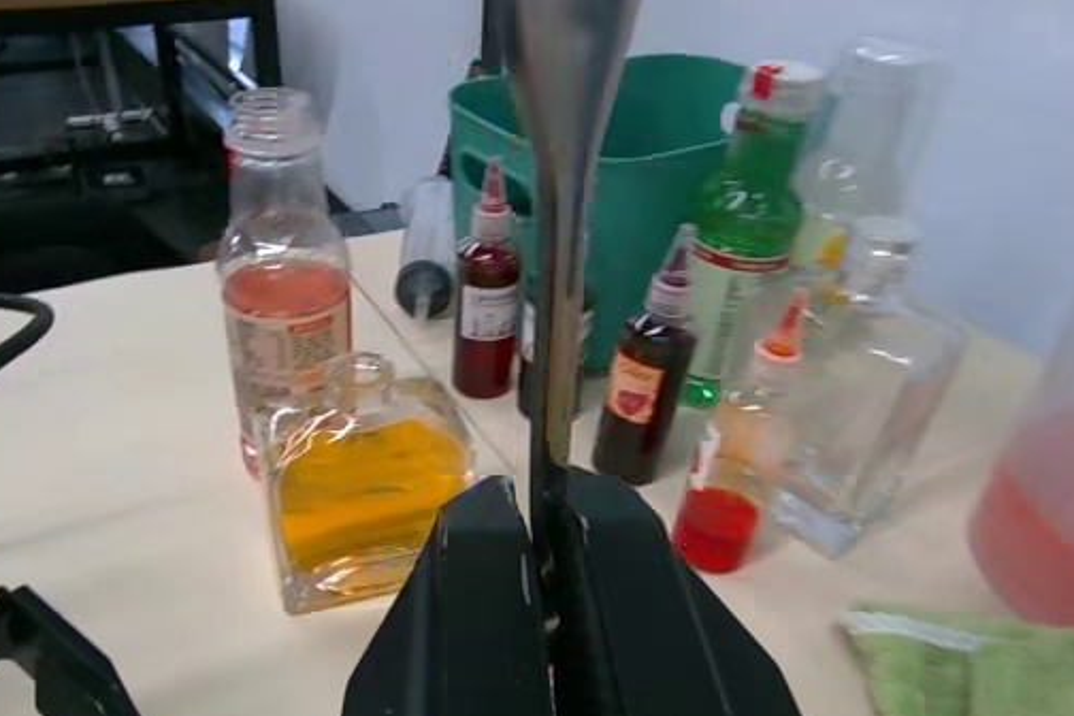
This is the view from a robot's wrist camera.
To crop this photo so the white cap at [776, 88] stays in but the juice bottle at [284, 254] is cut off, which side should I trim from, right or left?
left
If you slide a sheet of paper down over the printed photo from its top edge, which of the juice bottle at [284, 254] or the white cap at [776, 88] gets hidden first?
the white cap
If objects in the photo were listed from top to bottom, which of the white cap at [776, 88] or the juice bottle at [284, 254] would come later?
the juice bottle
